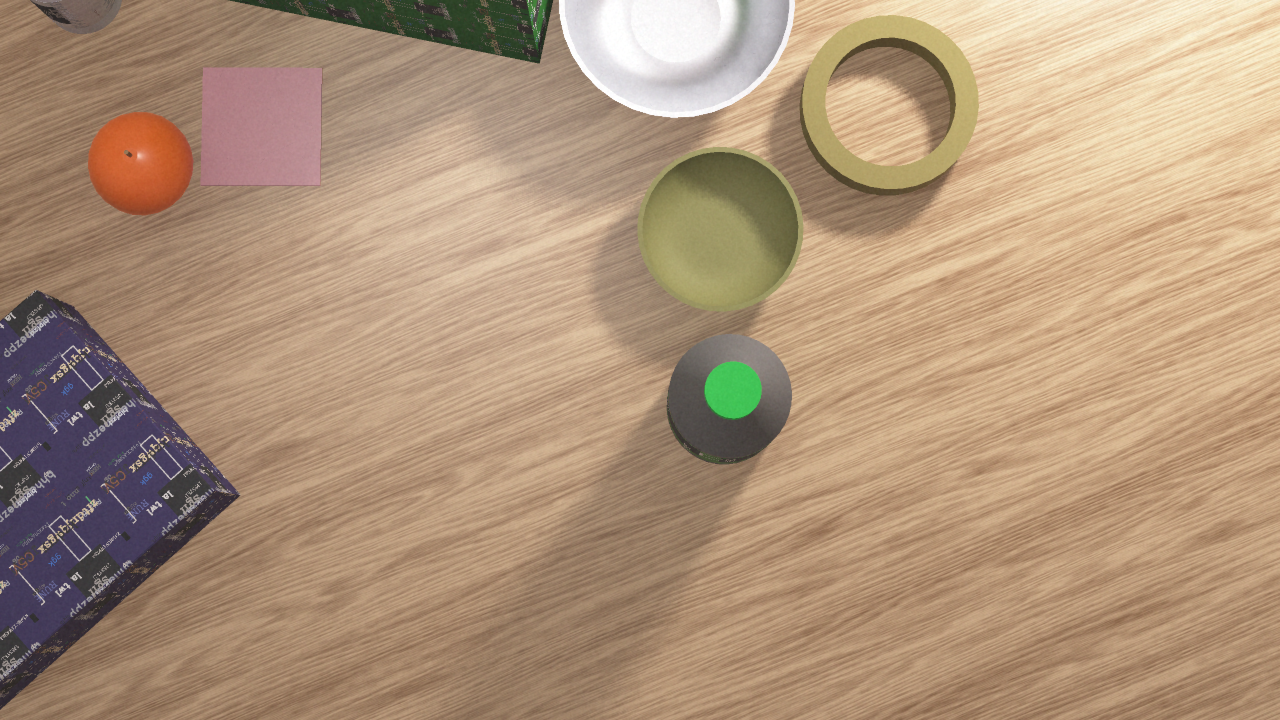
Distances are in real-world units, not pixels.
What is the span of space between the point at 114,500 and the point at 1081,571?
1.811ft

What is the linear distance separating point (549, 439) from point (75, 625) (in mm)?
288

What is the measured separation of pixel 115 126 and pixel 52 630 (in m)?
0.288

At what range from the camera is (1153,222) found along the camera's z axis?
1.346 metres

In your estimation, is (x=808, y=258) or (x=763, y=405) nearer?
(x=763, y=405)

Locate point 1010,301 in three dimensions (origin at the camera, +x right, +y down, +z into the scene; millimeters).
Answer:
(218, -34, 1342)

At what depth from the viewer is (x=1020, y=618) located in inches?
52.19

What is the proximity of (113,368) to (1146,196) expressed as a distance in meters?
0.607

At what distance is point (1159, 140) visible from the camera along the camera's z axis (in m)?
1.350

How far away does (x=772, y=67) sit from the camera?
130.8cm

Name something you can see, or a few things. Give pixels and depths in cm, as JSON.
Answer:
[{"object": "tile", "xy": [261, 127], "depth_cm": 134.9}]

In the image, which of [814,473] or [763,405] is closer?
[763,405]

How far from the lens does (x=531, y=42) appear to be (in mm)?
1300

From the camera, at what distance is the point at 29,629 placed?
1241 millimetres

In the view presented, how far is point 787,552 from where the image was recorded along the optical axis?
1329 mm

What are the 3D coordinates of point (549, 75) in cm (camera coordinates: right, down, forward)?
(-5.4, -16.9, 135.4)

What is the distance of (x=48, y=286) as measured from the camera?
1.343m
